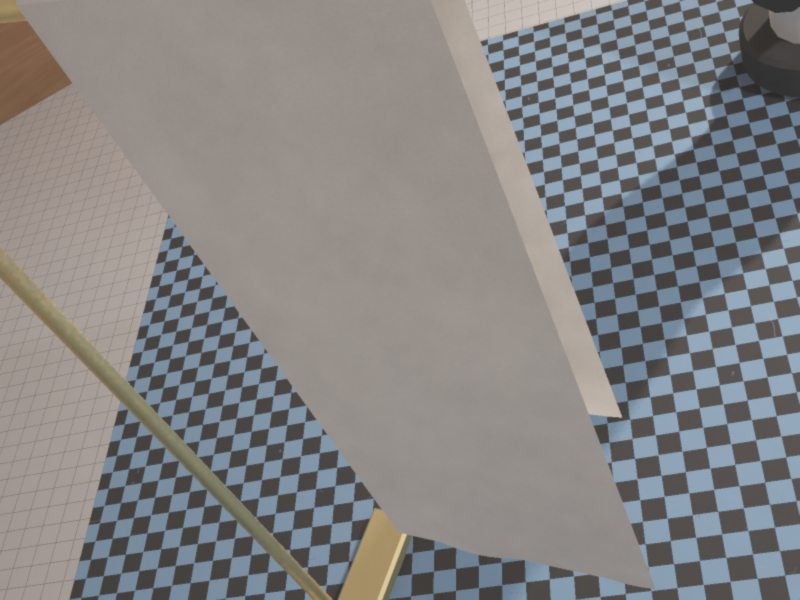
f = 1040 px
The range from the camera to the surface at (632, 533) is 36.8 centimeters.
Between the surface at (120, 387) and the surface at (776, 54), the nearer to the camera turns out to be the surface at (120, 387).
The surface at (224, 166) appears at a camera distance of 28.2 centimeters.
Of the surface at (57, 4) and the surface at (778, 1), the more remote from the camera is the surface at (778, 1).
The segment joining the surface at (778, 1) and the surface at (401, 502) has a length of 52.1 centimeters.
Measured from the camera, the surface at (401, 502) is 42.5 centimeters away.
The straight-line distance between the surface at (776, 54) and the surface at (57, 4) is 66.5 centimeters.
